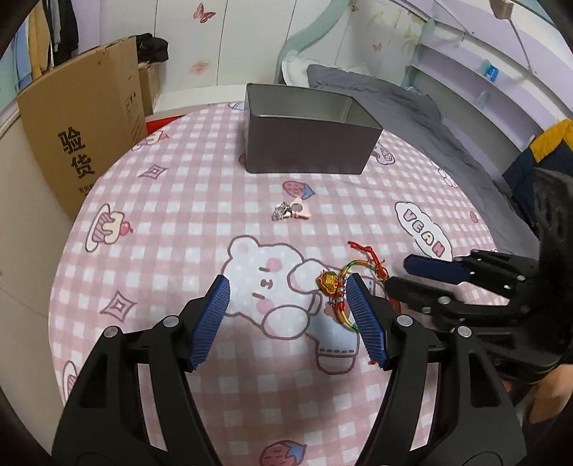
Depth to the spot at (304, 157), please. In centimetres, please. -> 22.1 cm
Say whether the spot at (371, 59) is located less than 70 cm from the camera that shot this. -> no
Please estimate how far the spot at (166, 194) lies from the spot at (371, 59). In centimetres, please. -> 174.6 cm
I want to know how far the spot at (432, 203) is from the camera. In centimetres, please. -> 25.7 cm
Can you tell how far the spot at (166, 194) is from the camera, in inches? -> 7.3 in
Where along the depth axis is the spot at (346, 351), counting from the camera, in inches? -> 5.2 in
